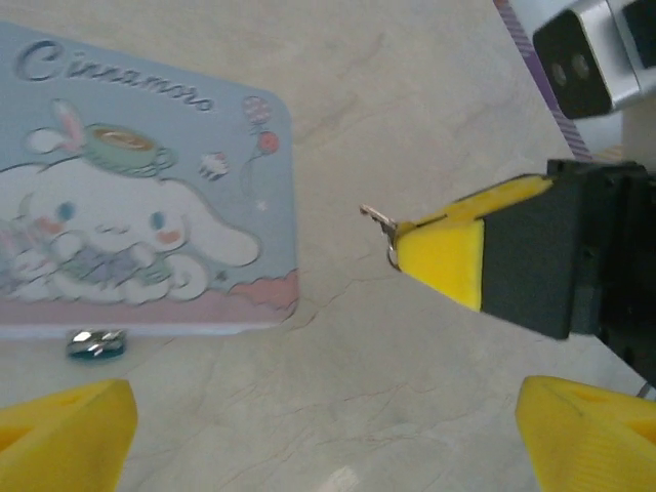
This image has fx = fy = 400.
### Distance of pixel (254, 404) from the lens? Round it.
25 cm

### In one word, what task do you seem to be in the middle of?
Unlocking

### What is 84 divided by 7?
84 divided by 7 is 12.

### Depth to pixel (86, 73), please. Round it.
18 cm

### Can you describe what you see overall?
A pale blue and pink case with a cartoon white puppy on it lies on a beige marble-patterned surface, with a shiny metal fitting at its lower edge. From the right, a black gripper with yellow fingertips holds a tiny silvery piece of metal that looks like a key. Two more yellow fingertips show at the bottom corners of the view.

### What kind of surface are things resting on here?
They are on a pale beige surface with a marble-like pattern of veins.

